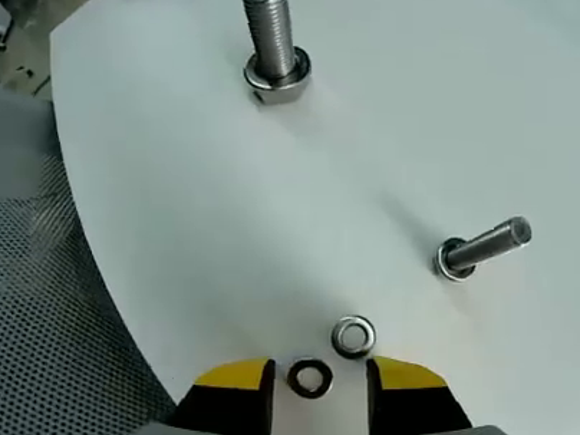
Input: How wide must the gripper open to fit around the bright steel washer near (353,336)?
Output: 20 mm
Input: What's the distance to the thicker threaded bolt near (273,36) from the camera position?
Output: 117 mm
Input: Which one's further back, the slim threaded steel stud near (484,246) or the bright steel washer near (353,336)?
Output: the bright steel washer
